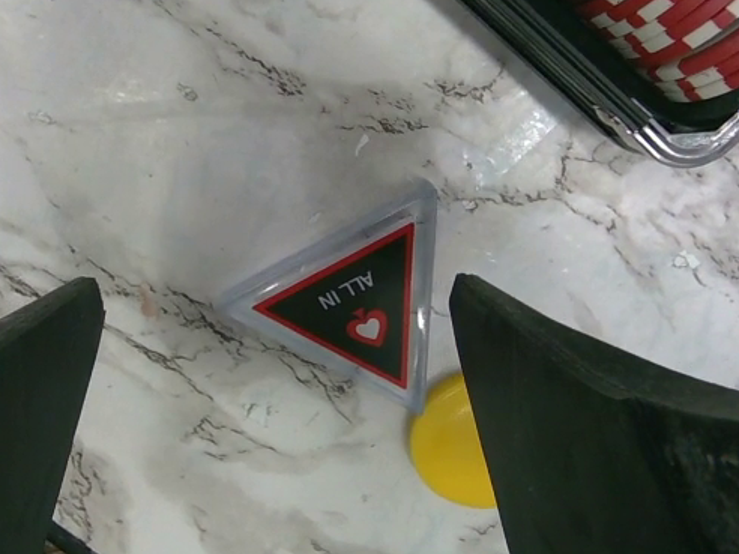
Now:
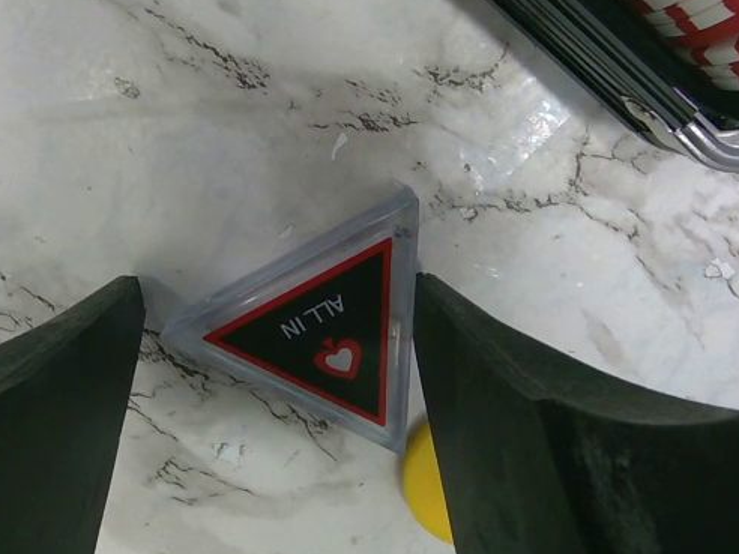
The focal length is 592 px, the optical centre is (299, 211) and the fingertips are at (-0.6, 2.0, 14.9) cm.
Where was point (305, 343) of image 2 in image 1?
[339, 314]
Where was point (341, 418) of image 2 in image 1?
[362, 382]
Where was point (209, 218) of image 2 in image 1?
[251, 204]
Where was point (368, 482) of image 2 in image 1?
[379, 443]
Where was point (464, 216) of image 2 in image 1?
[466, 208]
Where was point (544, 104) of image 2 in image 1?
[534, 114]
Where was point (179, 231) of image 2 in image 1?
[224, 214]
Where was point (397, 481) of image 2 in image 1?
[404, 443]
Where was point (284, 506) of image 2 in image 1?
[304, 464]
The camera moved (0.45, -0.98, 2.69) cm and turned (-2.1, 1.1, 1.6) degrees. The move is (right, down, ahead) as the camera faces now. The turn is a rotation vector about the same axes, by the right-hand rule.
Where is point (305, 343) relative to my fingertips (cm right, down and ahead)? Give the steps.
In image 1: (339, 314)
Lens distortion: small
With the camera's turn undone = (339, 314) rotated by (2.1, -1.1, -1.6) degrees = (330, 291)
Shift in y = 291 - 343 = -52 px
Pixels from centre = 291 - 211 = 80 px
Depth = (focal length * move down - pixels from centre * move ahead) / shift = (592 * (-0.98) - 80 * 2.69) / (-52) = (-580.16 - 215.2) / (-52) = -795.36 / (-52) = 15.3 cm
Right of the camera = (x - centre x) * depth / focal length = (305 - 299) * 15.3 / 592 = 0.2 cm
Down from the camera = (y - centre y) * depth / focal length = (343 - 211) * 15.3 / 592 = 3.4 cm
From the fingertips = (right, down, depth) - fingertips = (0.2, 3.4, 15.3) - (-0.6, 2.0, 14.9) = (0.8, 1.4, 0.4) cm
Would the fingertips close on that exact spot? maybe
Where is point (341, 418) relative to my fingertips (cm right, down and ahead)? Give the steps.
In image 1: (362, 382)
Lens distortion: small
With the camera's turn undone = (362, 382) rotated by (2.1, -1.1, -1.6) degrees = (354, 357)
Shift in y = 357 - 418 = -61 px
Pixels from centre = 357 - 211 = 146 px
Depth = (focal length * move down - pixels from centre * move ahead) / shift = (592 * (-0.98) - 146 * 2.69) / (-61) = (-580.16 - 392.74) / (-61) = -972.9 / (-61) = 15.9 cm
Right of the camera = (x - centre x) * depth / focal length = (341 - 299) * 15.9 / 592 = 1.1 cm
Down from the camera = (y - centre y) * depth / focal length = (418 - 211) * 15.9 / 592 = 5.6 cm
From the fingertips = (right, down, depth) - fingertips = (1.1, 5.6, 15.9) - (-0.6, 2.0, 14.9) = (1.7, 3.6, 1.0) cm
Would the fingertips close on that exact spot? no
